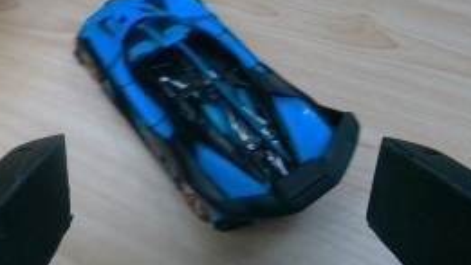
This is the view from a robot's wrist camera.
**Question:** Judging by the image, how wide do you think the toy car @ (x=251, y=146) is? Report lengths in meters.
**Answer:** I'd estimate 0.065 m.

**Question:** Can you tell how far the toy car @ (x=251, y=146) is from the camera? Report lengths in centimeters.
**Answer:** Estimated at 15.2 cm.

